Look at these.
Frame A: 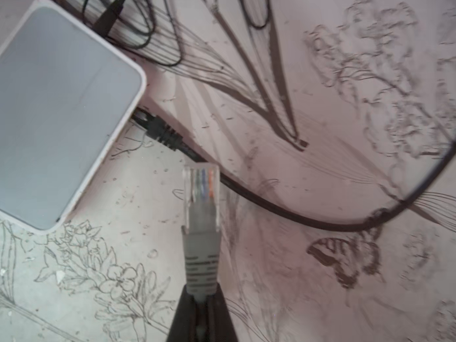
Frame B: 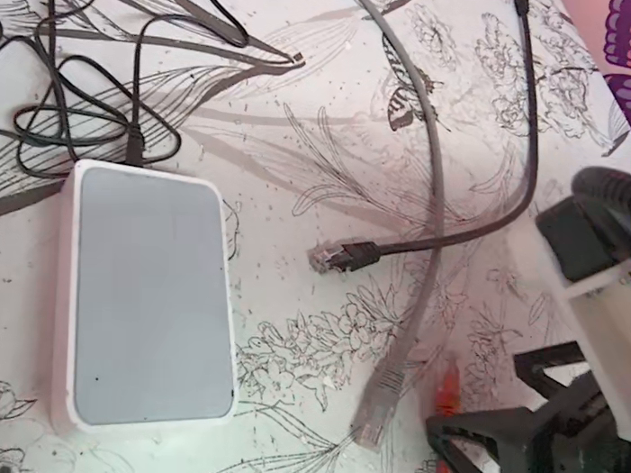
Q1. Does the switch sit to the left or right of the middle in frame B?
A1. Left

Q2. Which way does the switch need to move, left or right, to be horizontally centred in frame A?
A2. Right

